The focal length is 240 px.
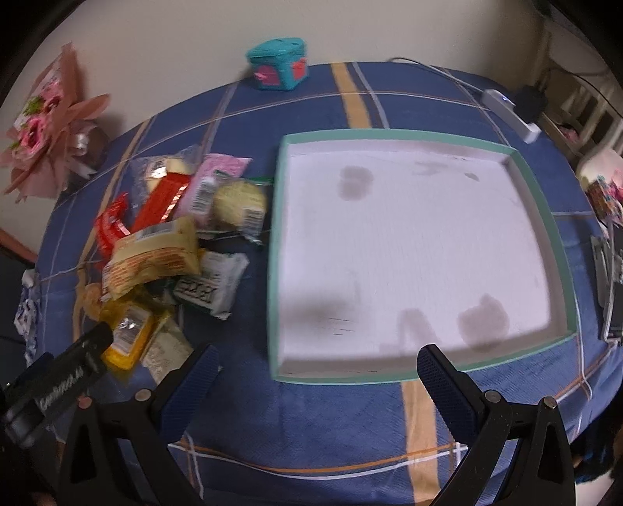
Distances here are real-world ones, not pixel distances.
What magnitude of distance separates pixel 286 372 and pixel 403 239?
158 millimetres

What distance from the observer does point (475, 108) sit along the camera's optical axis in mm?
280

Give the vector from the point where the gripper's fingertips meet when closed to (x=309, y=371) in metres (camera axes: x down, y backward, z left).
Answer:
(0.044, -0.057, 0.006)

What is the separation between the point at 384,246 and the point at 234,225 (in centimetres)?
14.6

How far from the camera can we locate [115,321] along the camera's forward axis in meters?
0.186

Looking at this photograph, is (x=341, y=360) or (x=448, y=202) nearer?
(x=341, y=360)

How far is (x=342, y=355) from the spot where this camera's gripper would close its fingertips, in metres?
0.069

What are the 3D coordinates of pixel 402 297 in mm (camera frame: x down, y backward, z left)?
(20, -197, -75)

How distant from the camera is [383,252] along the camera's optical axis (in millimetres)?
211

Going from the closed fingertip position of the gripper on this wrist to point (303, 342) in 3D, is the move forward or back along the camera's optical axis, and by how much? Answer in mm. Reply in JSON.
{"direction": "forward", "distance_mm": 65}

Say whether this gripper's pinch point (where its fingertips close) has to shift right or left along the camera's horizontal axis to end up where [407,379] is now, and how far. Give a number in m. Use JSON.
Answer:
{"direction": "right", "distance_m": 0.069}

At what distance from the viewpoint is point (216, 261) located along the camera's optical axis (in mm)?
208

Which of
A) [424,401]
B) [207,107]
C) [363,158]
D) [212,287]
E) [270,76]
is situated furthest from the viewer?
[207,107]

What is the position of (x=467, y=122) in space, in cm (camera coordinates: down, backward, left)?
(-24.1, -26.6, -24.1)

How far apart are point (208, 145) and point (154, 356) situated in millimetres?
298

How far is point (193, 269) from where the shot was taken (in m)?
0.192

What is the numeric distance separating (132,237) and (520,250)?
0.399 metres

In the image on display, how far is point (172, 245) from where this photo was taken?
17.5 cm

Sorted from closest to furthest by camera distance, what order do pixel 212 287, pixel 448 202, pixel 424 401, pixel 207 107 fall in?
pixel 424 401, pixel 212 287, pixel 448 202, pixel 207 107

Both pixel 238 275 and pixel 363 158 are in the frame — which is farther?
pixel 363 158

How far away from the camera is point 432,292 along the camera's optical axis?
0.638ft

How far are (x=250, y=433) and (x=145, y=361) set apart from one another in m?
0.133

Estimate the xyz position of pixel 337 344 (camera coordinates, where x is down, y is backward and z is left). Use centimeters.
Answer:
(5.8, -19.1, -1.8)

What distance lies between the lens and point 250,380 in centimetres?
18.7

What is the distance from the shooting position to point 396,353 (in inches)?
7.18

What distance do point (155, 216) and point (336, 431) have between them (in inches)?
10.63
